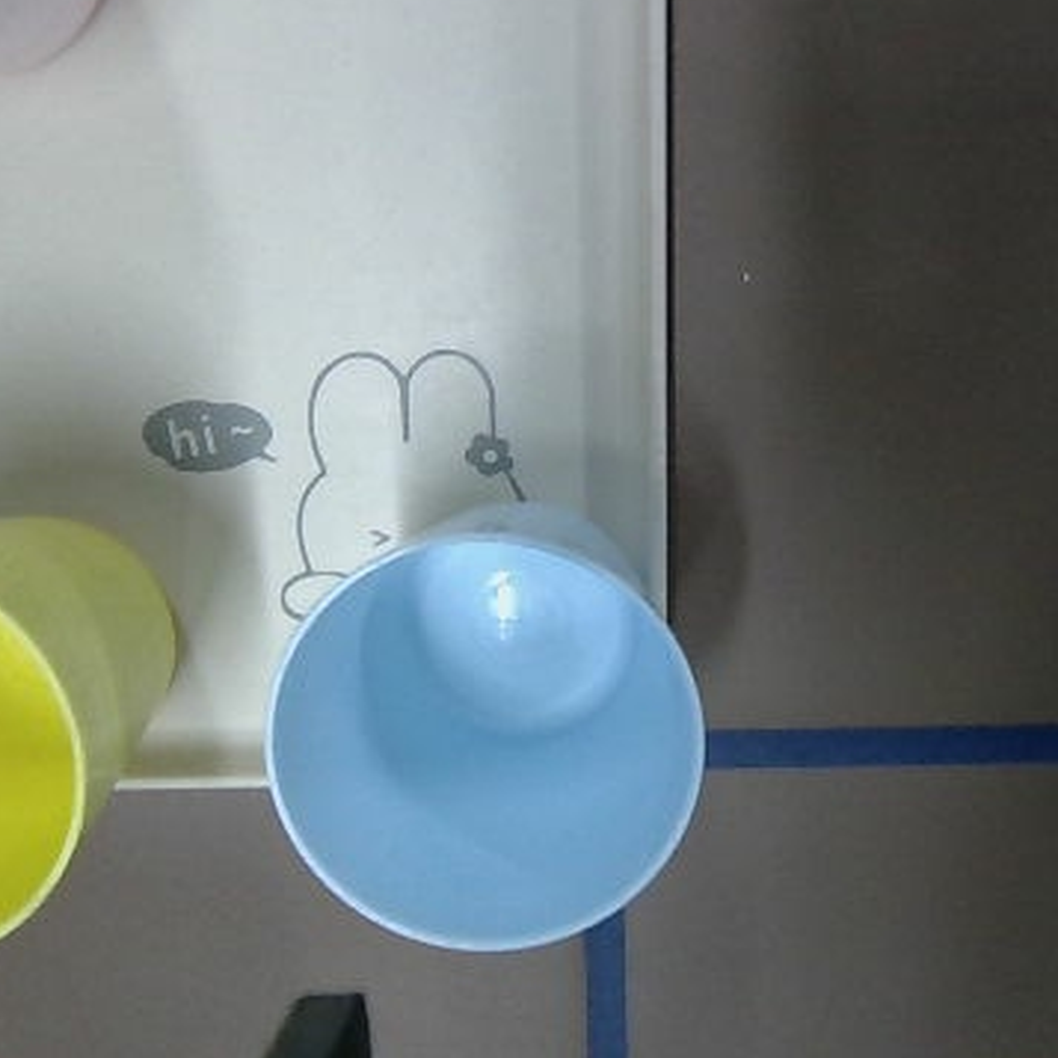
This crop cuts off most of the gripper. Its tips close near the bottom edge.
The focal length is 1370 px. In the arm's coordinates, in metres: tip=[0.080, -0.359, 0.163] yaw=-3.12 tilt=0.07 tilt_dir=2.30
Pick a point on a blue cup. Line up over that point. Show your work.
Blue cup: at (487, 742)
Where the gripper would land: (716, 647)
Offset right in the image ≈ -0.053 m
Offset up in the image ≈ -0.016 m
Image right, in the arm's axes = (cos(yaw), sin(yaw)) = (cos(-3.12), sin(-3.12)) = (-1.000, -0.022)
Image up, in the arm's axes = (-sin(yaw), cos(yaw)) = (0.022, -1.000)
Move = offset right * image right + offset up * image up = -0.053 * (-1.000, -0.022) + (-0.016) * (0.022, -1.000) = (0.053, 0.017) m
Target = tip + move = (0.080, -0.359) + (0.053, 0.017) = (0.133, -0.342) m
Length of the move = sqrt(0.053^2 + 0.017^2) = 0.056 m
Lined up before the move (within 0.02 m)? 0.056 >= 0.02, so no
